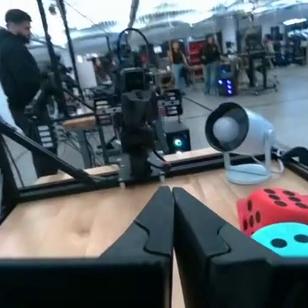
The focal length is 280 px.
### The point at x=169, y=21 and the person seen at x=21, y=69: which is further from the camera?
the point at x=169, y=21

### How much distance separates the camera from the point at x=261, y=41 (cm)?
roughly 510.6 centimetres

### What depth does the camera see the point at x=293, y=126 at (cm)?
roughly 370.1 centimetres

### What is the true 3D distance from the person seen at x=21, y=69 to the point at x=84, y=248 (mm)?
roughly 1962 millimetres

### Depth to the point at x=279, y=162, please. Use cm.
roughly 69.0 centimetres

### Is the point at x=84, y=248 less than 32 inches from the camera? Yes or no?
yes

